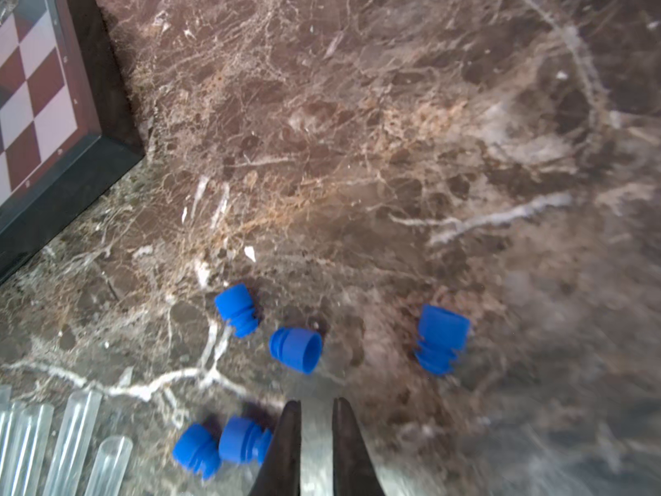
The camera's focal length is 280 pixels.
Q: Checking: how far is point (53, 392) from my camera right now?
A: 167mm.
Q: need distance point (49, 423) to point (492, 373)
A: 254mm.
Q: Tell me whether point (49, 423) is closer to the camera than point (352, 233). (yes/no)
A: No.
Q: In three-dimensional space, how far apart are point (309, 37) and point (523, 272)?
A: 142mm.
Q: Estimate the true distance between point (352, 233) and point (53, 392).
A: 217mm.
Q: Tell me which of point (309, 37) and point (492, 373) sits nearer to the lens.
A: Point (492, 373).
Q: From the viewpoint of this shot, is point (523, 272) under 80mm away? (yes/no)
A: No.
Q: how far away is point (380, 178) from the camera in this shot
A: 125mm.
